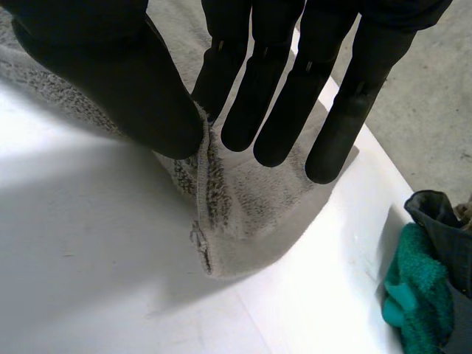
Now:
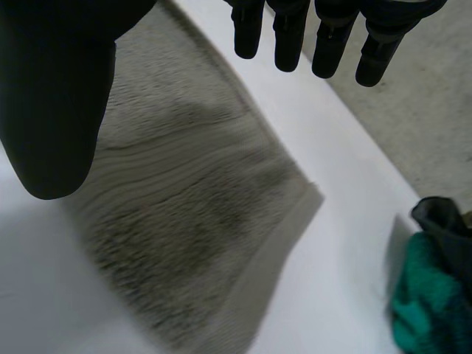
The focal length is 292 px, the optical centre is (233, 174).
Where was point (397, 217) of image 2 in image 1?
[392, 209]
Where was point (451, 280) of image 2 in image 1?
[438, 264]
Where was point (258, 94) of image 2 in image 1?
hidden
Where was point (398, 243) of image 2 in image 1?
[392, 232]
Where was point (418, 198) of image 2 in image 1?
[412, 191]
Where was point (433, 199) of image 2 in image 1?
[426, 192]
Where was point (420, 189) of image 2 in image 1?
[414, 183]
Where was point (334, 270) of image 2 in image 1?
[333, 252]
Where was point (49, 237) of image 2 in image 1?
[96, 210]
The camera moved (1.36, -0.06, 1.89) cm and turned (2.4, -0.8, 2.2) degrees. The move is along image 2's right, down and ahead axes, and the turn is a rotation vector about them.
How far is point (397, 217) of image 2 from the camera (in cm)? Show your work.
Match in image 1: (392, 209)
Lens distortion: small
Corrected for the turn = (392, 209) rotated by (-2.4, 0.8, -2.2) degrees = (400, 215)
Disparity in x = 400 − 397 = 3 px, too small to triangulate
Depth by eye ≈ 39.8 cm
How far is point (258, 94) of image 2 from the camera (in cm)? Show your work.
Match in image 1: hidden, so can't triangulate
Depth by eye ≈ 33.2 cm
